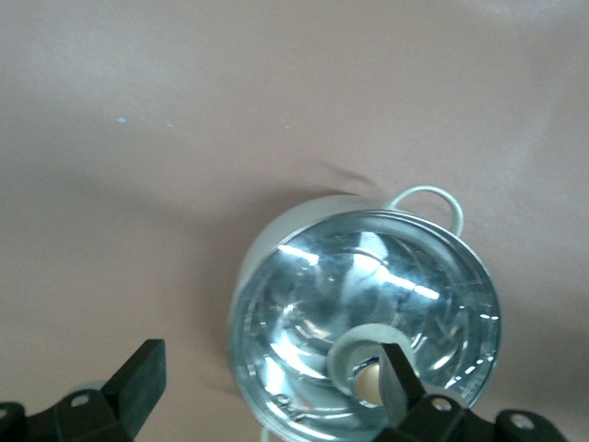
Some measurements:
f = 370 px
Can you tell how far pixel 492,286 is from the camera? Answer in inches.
Approximately 12.4 inches

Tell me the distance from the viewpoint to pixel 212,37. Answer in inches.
Approximately 15.9 inches

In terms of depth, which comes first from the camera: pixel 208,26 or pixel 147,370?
Pixel 147,370

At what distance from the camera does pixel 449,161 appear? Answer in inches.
Approximately 17.2 inches

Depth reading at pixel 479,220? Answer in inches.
Approximately 17.7 inches

